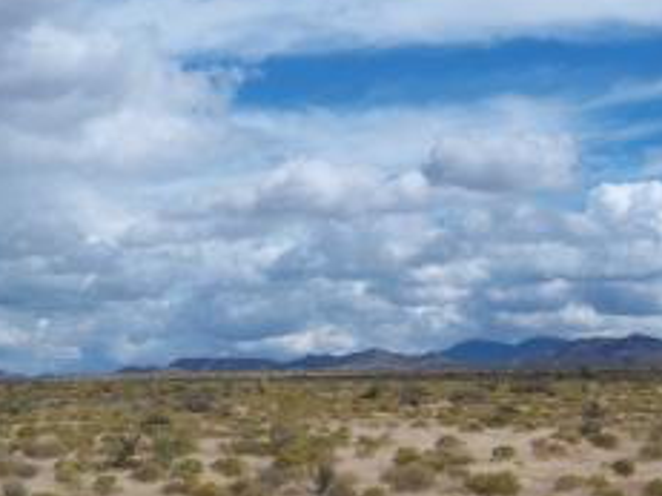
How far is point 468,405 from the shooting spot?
60271 millimetres

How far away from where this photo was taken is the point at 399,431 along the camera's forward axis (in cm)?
4585

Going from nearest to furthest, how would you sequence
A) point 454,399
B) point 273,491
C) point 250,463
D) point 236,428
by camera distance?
point 273,491 → point 250,463 → point 236,428 → point 454,399

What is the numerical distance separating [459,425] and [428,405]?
14.0 metres

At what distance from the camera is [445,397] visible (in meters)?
68.3

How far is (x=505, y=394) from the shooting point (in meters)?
71.2

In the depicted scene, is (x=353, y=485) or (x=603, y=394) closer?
(x=353, y=485)

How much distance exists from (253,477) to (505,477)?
226 inches

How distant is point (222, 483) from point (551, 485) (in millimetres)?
7306

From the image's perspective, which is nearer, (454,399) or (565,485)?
(565,485)

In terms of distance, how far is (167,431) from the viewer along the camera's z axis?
4439 cm

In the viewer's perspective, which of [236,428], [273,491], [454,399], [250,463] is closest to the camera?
[273,491]

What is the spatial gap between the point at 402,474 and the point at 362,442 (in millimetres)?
9403

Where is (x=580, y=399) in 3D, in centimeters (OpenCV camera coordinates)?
(1113, 685, 6329)

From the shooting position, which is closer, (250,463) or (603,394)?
(250,463)

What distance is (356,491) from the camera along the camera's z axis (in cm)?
2946

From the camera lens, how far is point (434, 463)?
111 ft

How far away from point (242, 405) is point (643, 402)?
56.9ft

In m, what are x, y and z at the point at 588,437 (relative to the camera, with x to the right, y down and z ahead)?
(7.59, 5.63, 41.83)

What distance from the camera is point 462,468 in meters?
33.2

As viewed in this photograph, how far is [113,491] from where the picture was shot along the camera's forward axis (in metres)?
29.8

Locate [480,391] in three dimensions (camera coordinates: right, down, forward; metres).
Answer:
(7.68, 7.50, 72.68)

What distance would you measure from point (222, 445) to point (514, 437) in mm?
9498
